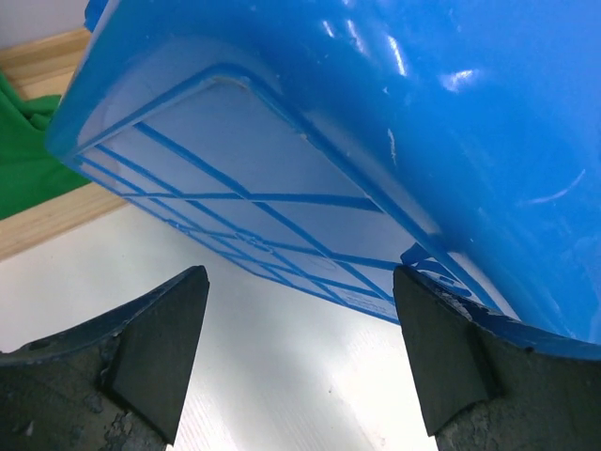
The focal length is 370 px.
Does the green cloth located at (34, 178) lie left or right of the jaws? Left
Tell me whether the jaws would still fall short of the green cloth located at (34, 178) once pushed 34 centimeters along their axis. No
